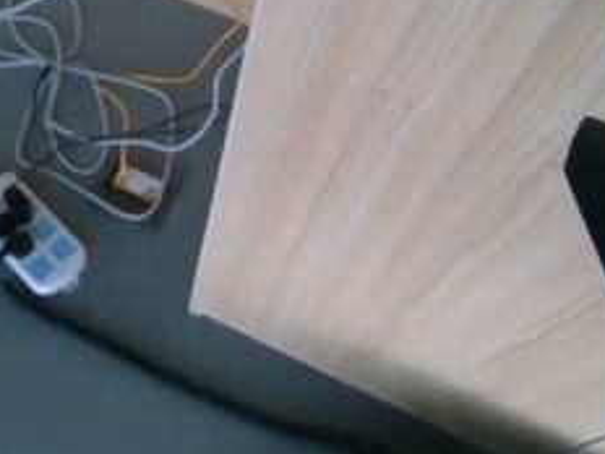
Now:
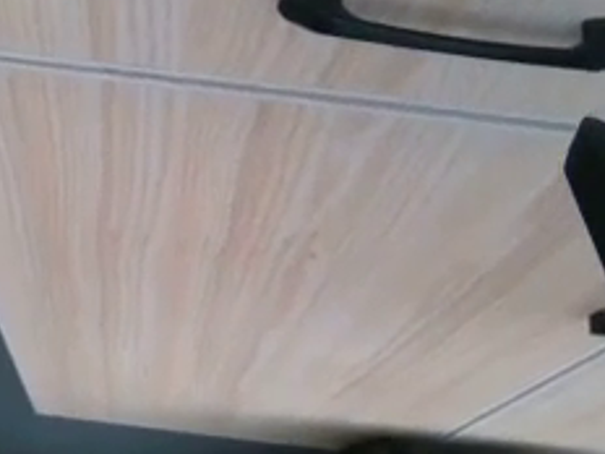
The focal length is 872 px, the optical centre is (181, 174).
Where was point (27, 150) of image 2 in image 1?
out of view
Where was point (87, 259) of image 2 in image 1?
[342, 120]
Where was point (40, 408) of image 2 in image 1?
[195, 306]
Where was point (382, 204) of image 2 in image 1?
out of view
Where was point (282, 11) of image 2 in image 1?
out of view
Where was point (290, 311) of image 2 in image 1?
[501, 231]
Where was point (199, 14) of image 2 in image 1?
out of view
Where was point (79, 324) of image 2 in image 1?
[293, 199]
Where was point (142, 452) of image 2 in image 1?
[269, 376]
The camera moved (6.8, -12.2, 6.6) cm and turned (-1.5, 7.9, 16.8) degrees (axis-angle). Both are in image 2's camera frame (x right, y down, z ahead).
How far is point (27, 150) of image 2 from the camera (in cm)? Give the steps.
Match in image 1: out of view, so can't triangulate
Estimated depth ~ 41.3 cm
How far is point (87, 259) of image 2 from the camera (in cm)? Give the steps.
Match in image 1: (342, 120)
Lens distortion: small
Corrected for the turn = (342, 120) rotated by (1.5, -7.9, -16.8) degrees = (197, 72)
Disparity in y = 72 - 259 = -187 px
Pixels from centre = 72 - 174 = -102 px
Depth = (focal length * move down - pixels from centre * move ahead) / disparity = (872 * (-12.2) - (-102) * 6.6) / (-187) = (-10638.4 - (-673.2)) / (-187) = -9965.2 / (-187) = 53.3 cm
